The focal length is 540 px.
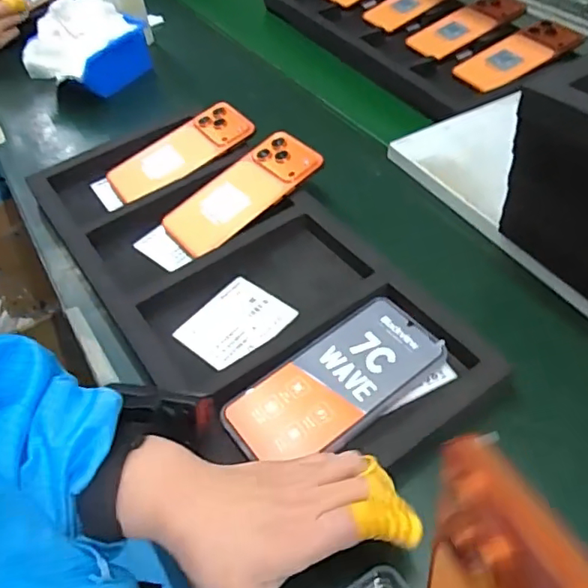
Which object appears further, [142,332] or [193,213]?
[193,213]

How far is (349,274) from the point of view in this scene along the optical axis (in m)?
0.477

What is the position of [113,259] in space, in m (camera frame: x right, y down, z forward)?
(-0.172, -0.032, 0.515)

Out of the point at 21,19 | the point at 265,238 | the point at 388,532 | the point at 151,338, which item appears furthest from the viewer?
the point at 21,19

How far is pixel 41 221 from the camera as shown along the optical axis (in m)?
0.576

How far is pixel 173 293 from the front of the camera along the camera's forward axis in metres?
0.479

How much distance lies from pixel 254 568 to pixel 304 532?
0.100ft

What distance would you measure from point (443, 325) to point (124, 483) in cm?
25.7

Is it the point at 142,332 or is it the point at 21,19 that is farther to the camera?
the point at 21,19

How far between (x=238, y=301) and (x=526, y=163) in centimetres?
25.8

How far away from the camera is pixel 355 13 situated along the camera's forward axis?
886mm

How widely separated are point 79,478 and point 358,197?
40.3 cm

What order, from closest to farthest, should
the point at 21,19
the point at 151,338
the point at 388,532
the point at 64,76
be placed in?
the point at 388,532
the point at 151,338
the point at 64,76
the point at 21,19

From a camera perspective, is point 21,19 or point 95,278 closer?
point 95,278

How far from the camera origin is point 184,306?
1.562 feet

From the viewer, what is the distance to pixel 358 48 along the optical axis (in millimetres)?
786

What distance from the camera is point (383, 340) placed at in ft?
1.389

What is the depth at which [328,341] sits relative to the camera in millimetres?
428

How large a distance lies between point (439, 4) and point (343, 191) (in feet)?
1.382

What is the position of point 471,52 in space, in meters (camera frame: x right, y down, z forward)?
(0.246, -0.334, 0.750)

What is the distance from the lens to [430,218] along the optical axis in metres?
0.528

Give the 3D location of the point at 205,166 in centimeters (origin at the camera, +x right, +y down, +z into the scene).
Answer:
(-9.5, -13.8, 58.5)

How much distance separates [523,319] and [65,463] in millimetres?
343
